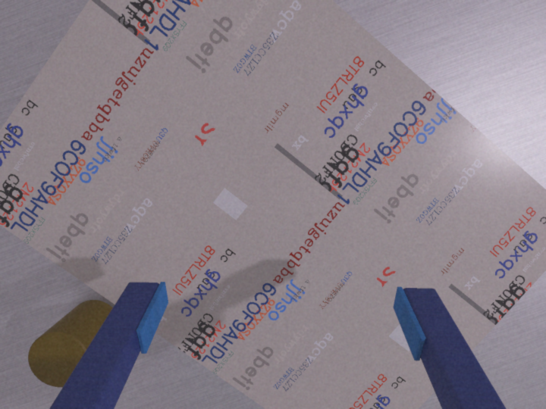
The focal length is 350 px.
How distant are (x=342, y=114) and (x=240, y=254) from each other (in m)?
0.098

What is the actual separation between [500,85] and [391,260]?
11.5cm

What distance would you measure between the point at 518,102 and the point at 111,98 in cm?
22.5

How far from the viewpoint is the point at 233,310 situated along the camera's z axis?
0.209m

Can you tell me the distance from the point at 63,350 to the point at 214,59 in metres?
0.166

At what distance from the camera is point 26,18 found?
18.2cm

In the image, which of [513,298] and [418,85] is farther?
[513,298]

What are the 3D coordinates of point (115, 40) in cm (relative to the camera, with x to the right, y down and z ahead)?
(-8.3, -8.7, 18.5)

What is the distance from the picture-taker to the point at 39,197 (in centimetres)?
19.6

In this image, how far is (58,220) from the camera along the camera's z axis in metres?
0.198

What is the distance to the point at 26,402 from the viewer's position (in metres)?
0.214

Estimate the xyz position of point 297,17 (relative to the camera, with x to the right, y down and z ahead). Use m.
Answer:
(0.013, -0.100, 0.186)

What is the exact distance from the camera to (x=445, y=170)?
7.89 inches

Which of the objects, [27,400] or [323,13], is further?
[27,400]

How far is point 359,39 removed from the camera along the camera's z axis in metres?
0.189

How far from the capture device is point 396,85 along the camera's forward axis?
0.632ft
